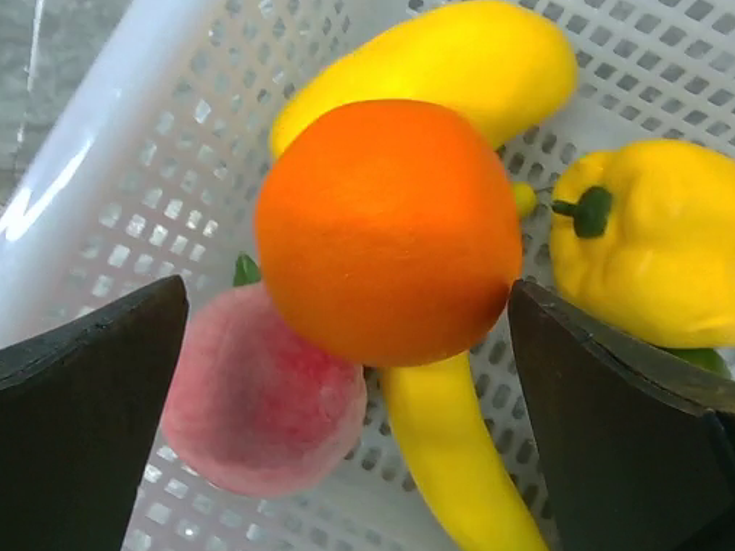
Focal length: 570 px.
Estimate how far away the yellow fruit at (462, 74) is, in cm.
21.3
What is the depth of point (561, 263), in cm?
22.5
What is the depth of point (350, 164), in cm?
13.6
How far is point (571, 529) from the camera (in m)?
0.11
